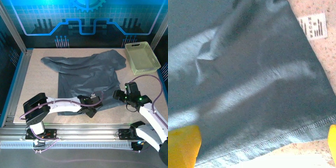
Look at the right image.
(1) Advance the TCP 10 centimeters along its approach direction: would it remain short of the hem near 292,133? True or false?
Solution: False.
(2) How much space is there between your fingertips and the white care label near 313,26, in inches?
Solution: The white care label near 313,26 is 5.3 inches away.
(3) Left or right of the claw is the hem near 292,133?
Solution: The hem near 292,133? right.
